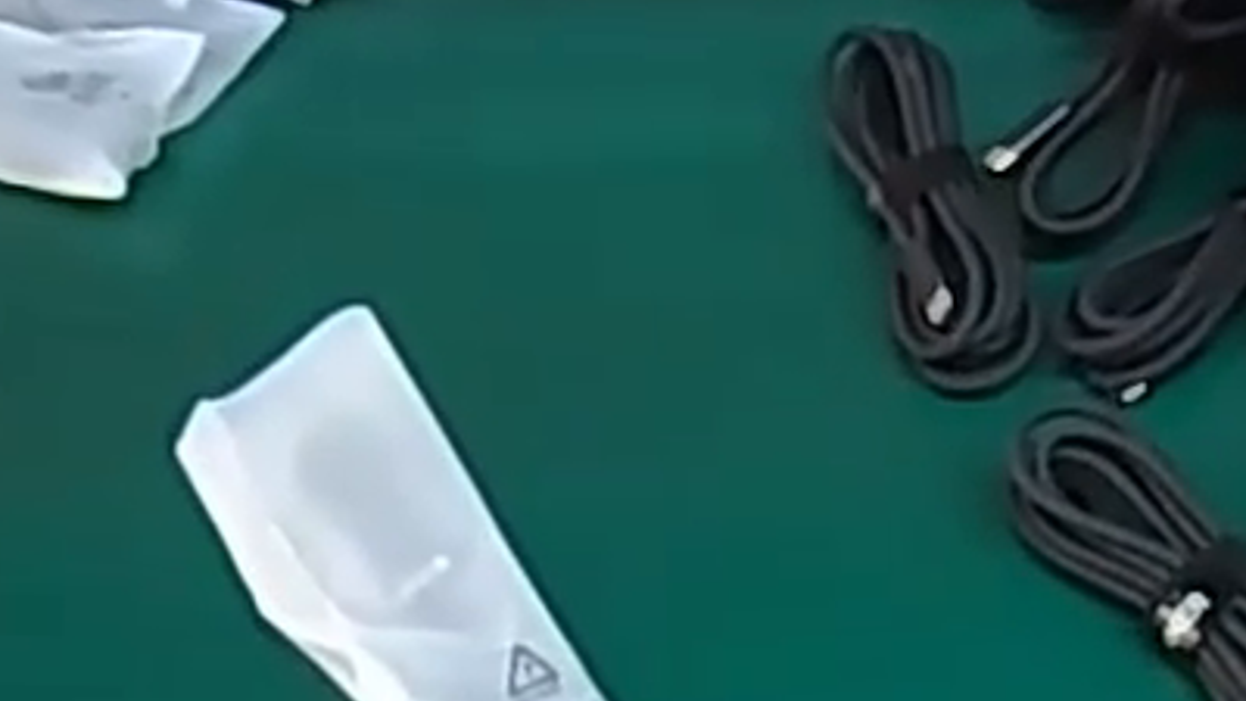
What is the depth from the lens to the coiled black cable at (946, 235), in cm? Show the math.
Opposite edges: (874, 27), (993, 394)
True span across the line of sight ≈ 10.1 cm
Span in pixels = √((993 - 874)² + (394 - 27)²) = 386 px
Focal length ≈ 2160 px
Distance from the camera = focal length × true span / span in pixels = 2160 × 10.1 / 386 = 56.5 cm
